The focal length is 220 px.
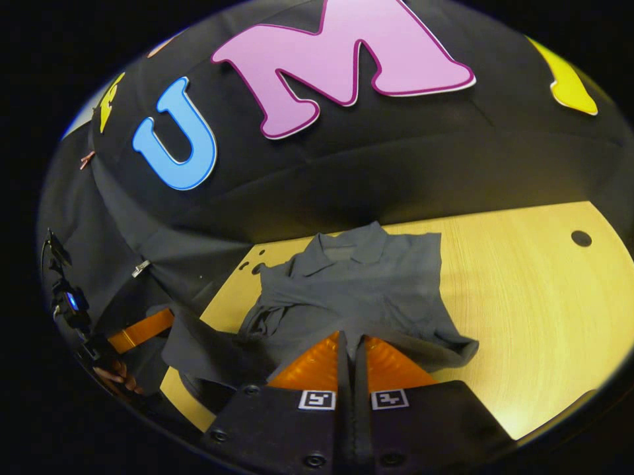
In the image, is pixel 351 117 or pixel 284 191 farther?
pixel 284 191

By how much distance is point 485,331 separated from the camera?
0.637 ft

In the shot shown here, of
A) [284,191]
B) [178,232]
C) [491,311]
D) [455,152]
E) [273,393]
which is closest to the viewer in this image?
[273,393]

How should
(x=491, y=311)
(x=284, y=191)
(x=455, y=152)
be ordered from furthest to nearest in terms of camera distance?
(x=284, y=191) > (x=455, y=152) > (x=491, y=311)

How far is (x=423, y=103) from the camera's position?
221mm

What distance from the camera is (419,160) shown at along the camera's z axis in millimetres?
312

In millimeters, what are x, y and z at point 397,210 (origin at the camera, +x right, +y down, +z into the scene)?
(173, -69, 433)

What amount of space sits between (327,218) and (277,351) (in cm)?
35.1

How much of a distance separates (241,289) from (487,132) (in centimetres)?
69.3

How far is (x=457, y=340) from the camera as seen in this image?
0.639 feet

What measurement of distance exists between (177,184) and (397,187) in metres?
0.548

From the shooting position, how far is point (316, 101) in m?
0.264

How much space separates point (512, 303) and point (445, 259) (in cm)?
16.4

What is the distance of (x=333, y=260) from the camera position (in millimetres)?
470

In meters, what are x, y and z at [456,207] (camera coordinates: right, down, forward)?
(0.295, -0.077, 0.379)

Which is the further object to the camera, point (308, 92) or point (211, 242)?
point (211, 242)

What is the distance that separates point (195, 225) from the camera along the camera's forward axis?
62.3 centimetres

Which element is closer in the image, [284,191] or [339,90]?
[339,90]

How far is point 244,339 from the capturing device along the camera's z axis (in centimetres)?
36.1

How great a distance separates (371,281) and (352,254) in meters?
0.101

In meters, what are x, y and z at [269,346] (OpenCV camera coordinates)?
(-0.097, 0.226, 0.338)

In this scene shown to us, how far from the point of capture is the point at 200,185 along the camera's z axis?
0.470 meters

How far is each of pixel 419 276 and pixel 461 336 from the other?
0.145 m
